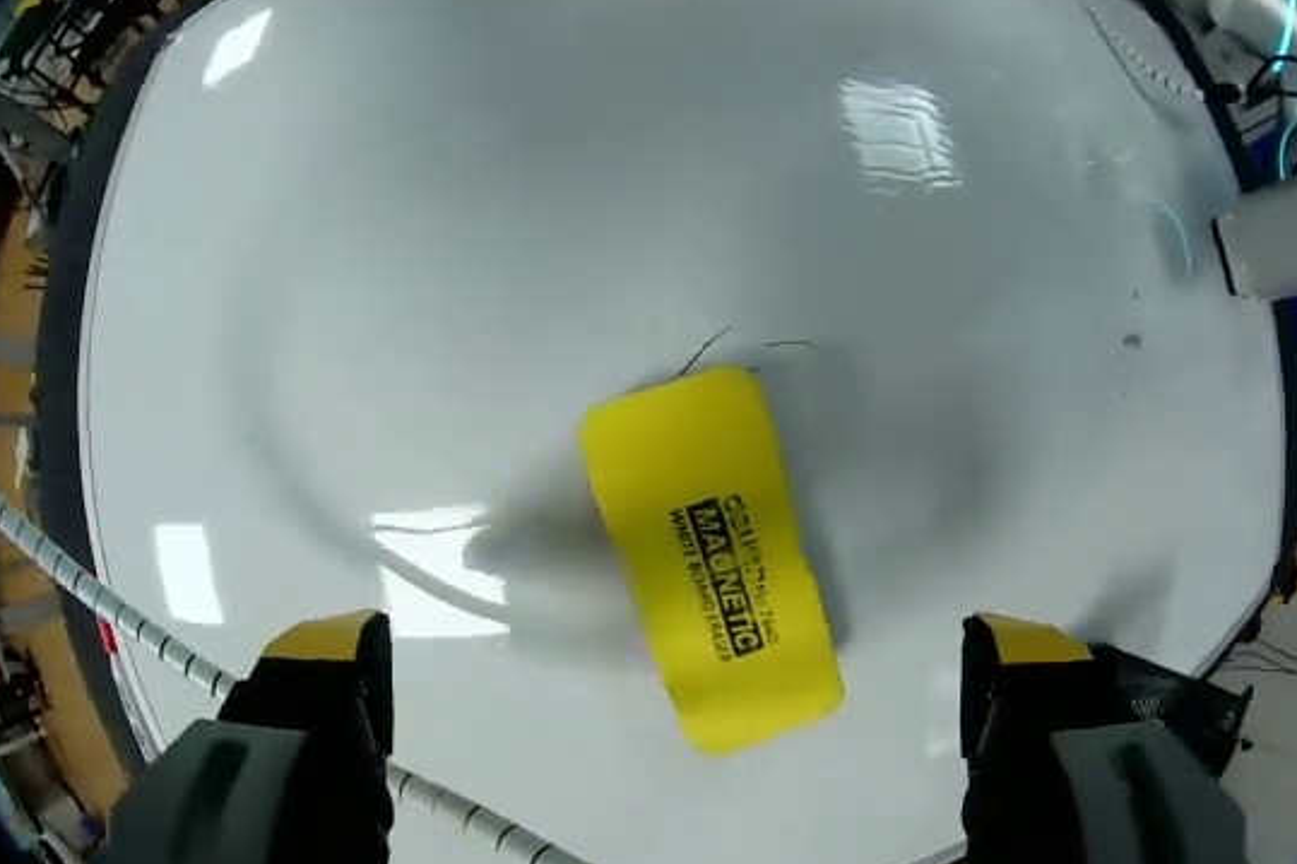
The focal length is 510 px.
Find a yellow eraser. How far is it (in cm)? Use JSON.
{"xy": [689, 477], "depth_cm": 12.8}
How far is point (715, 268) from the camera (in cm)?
15.9
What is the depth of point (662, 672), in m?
0.125
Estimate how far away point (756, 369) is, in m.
0.158
